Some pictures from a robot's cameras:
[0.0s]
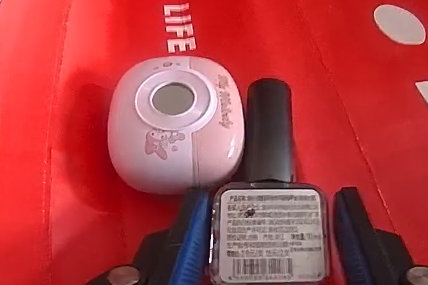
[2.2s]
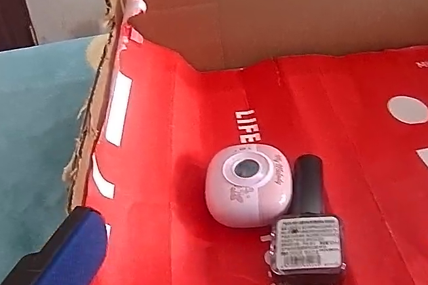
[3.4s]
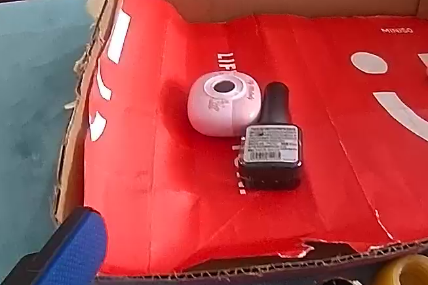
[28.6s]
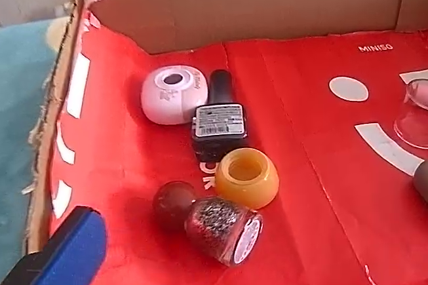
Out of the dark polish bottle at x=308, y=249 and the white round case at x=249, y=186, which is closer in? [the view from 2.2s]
Going with the dark polish bottle.
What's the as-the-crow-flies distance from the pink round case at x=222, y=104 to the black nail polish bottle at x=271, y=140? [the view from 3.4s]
Roughly 40 millimetres in a straight line.
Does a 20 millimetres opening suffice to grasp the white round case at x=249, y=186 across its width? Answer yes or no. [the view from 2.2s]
no
